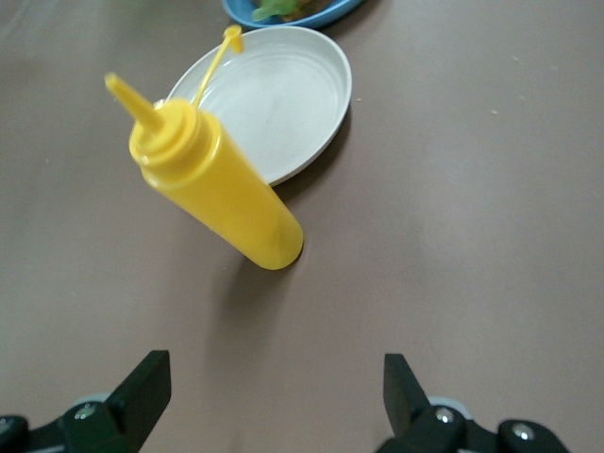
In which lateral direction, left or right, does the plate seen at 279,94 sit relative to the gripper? left
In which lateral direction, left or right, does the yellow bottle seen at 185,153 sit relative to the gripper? left
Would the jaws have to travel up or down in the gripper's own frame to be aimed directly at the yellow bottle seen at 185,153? up
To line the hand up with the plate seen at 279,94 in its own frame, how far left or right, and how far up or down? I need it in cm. left: 1.1 / up: 16.7
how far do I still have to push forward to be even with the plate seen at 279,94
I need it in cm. 21.6
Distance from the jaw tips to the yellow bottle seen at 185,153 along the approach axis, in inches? 0.3
